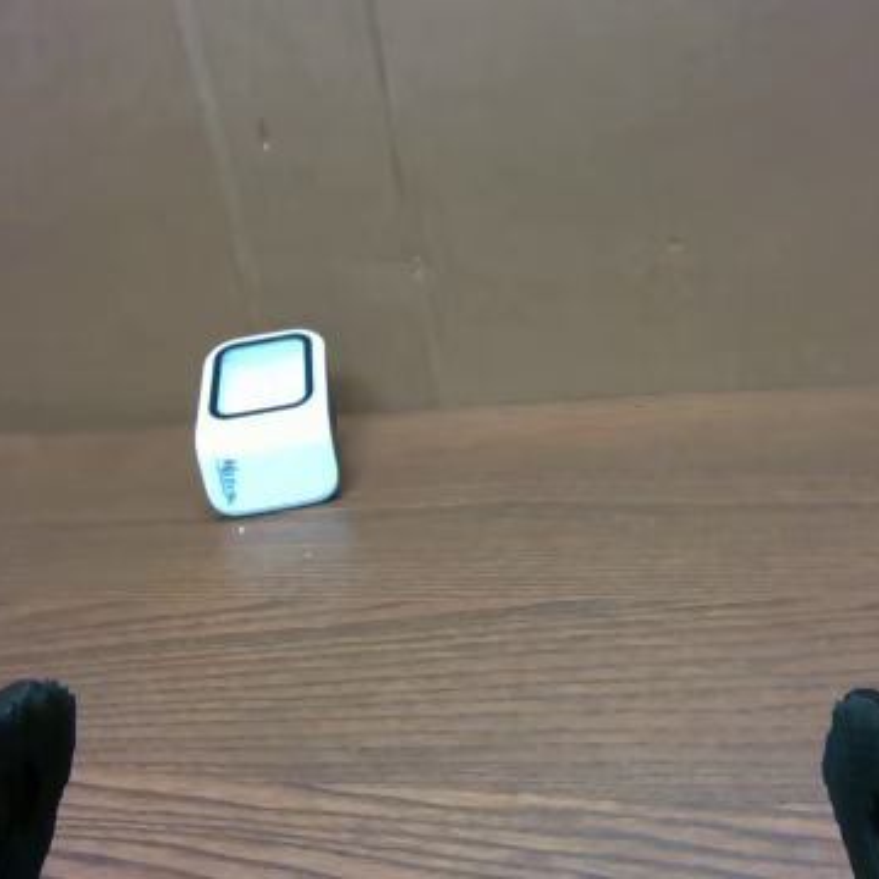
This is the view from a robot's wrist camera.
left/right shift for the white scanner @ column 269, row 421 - left 11.9 centimetres
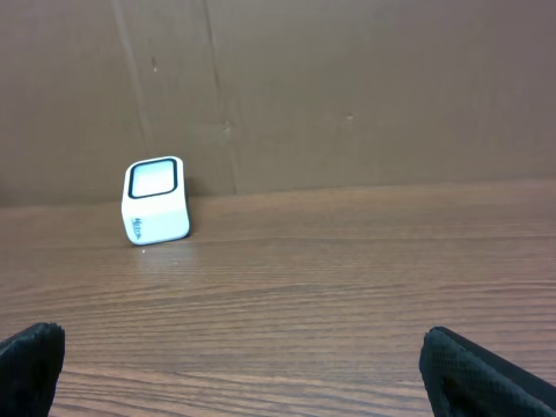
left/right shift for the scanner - left 12.1 centimetres
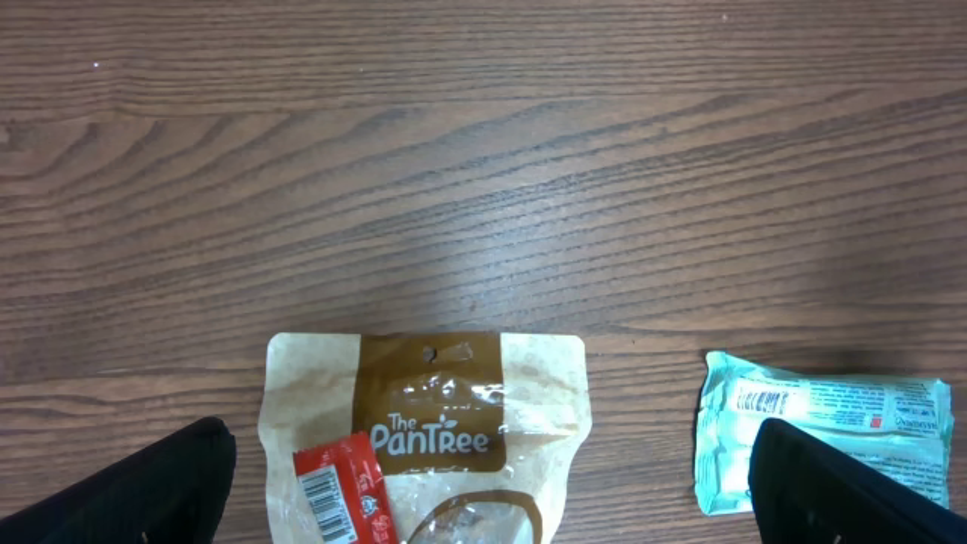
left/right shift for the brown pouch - left 2.7 centimetres
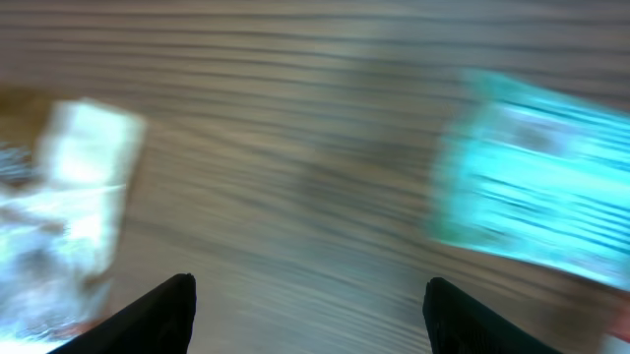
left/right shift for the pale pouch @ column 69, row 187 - left 14.5 centimetres
